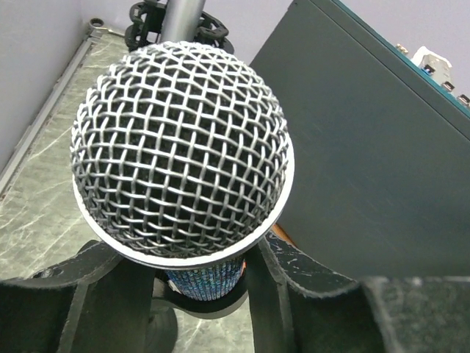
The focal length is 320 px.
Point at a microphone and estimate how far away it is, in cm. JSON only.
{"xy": [181, 148], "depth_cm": 7.5}
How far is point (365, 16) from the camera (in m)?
0.602
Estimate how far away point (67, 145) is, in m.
0.532
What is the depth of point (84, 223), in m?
0.476
